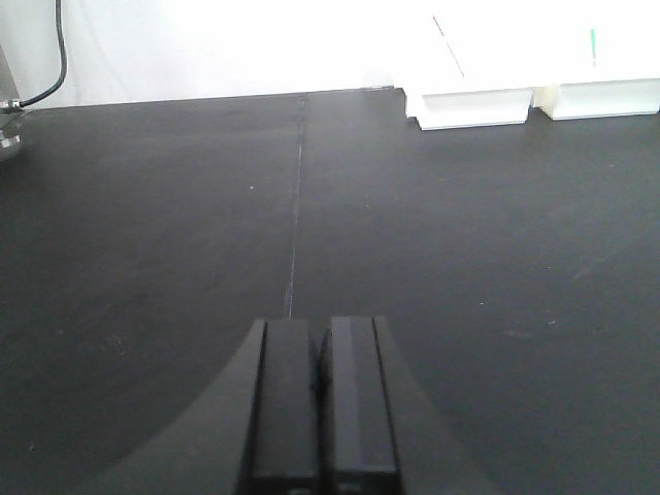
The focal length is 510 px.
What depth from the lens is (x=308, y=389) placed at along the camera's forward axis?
0.09 metres

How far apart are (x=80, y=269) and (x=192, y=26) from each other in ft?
1.63

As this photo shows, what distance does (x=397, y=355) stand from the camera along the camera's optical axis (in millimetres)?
101

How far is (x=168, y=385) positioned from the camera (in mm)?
311

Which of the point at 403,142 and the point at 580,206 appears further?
the point at 403,142

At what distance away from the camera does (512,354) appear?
1.026 feet

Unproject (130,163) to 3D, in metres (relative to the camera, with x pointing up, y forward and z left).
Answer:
(0.074, 0.621, 0.228)

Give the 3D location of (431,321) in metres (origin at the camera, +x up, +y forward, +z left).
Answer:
(-0.065, 0.343, -0.076)

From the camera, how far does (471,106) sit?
2.049 feet

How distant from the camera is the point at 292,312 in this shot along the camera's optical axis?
1.181 ft

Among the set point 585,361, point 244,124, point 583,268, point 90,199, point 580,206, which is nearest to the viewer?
point 585,361

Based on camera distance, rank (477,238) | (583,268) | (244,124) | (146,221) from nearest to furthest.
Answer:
1. (583,268)
2. (477,238)
3. (146,221)
4. (244,124)

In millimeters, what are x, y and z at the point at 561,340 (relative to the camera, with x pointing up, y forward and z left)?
(-72, 319, -151)

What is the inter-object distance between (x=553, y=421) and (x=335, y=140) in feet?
1.43

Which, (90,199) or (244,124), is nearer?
(90,199)

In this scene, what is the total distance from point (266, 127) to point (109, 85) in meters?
0.31

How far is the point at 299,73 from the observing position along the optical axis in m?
0.82

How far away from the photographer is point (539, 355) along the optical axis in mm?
310

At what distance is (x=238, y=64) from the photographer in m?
0.81

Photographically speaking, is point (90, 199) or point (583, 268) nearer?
point (583, 268)

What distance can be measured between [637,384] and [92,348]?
0.34m

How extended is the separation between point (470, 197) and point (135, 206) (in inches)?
13.10

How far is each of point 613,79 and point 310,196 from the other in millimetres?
383
